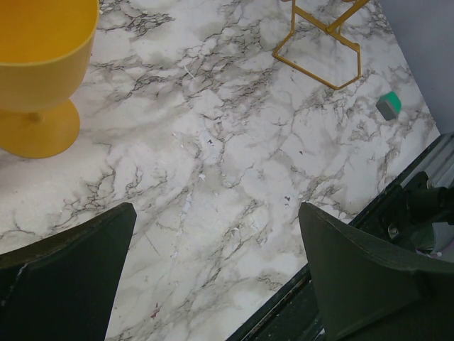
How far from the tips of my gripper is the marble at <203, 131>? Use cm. 21.6 cm
